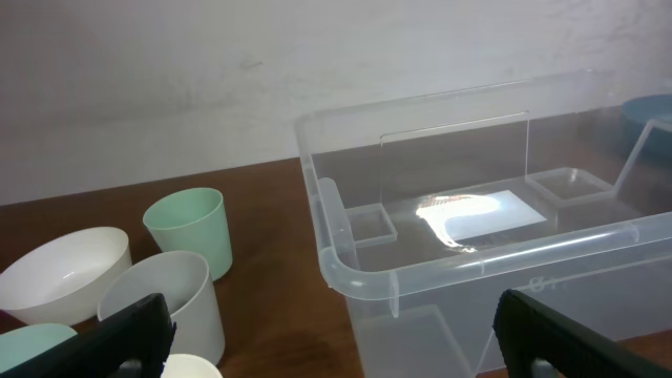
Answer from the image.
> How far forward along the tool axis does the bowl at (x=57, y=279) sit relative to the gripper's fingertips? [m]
Roughly 0.220 m
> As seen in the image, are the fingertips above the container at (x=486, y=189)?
No
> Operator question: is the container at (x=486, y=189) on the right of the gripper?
Yes
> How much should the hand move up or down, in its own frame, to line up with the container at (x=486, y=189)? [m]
Down 0.127 m
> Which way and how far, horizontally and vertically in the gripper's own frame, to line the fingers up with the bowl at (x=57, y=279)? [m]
Left 0.311 m, down 0.182 m
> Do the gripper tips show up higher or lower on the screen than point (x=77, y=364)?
Higher
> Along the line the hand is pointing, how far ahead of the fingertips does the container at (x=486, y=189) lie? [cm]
Roughly 33.6 cm
